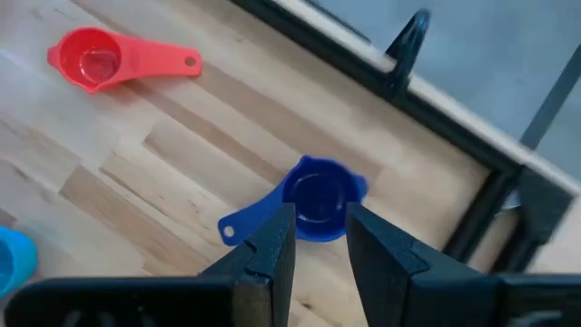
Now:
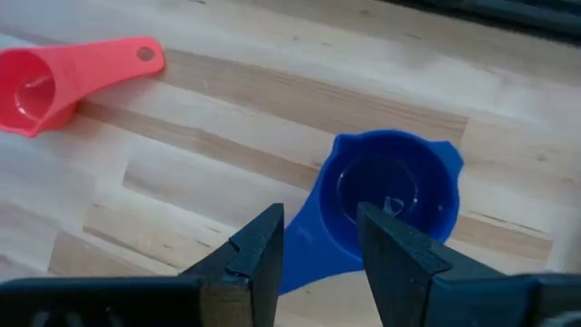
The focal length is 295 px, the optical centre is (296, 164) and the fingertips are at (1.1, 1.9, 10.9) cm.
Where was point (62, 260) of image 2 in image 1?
[73, 187]
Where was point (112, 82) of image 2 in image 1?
[160, 73]
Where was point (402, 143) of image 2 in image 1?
[338, 170]
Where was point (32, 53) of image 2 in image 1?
[110, 36]
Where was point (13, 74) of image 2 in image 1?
[85, 43]
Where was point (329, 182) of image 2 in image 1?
[289, 183]
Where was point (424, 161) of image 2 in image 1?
[348, 186]
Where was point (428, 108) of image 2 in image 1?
[361, 154]
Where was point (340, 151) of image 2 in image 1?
[302, 165]
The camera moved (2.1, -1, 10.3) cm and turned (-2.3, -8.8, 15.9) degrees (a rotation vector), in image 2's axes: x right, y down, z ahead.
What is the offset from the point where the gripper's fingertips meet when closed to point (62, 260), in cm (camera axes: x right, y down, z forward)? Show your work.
Same point in image 1: (73, 187)
Lens distortion: small
Corrected for the turn = (73, 187) rotated by (2.3, 8.8, -15.9) degrees = (149, 222)
Parallax in x = 149 - 62 = 87 px
Pixels from centre = 149 - 296 = -147 px
Depth = (focal length * move right - pixels from centre * move ahead) / parallax = (295 * 2.1 - (-147) * 10.3) / 87 = (619.5 - (-1514.1)) / 87 = 2133.6 / 87 = 24.5 cm
Right of the camera ~ -19.7 cm
Down from the camera ~ 8.1 cm
Offset = (right, down, depth) - fingertips = (-19.7, 8.1, 24.5) - (1.1, 1.9, 10.9) = (-20.8, 6.2, 13.6) cm
Would the fingertips close on that exact spot? no
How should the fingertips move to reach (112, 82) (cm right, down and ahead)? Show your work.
Same point in image 1: (160, 73)
Lens distortion: small
Corrected for the turn = (160, 73) rotated by (2.3, 8.8, -15.9) degrees = (190, 99)
Parallax in x = 190 - 112 = 78 px
Pixels from centre = 190 - 296 = -106 px
Depth = (focal length * move right - pixels from centre * move ahead) / parallax = (295 * 2.1 - (-106) * 10.3) / 78 = (619.5 - (-1091.8)) / 78 = 1711.3 / 78 = 21.9 cm
Right of the camera ~ -13.8 cm
Down from the camera ~ -6.2 cm
Offset = (right, down, depth) - fingertips = (-13.8, -6.2, 21.9) - (1.1, 1.9, 10.9) = (-14.9, -8.1, 11.0) cm
Would the fingertips close on that exact spot? no
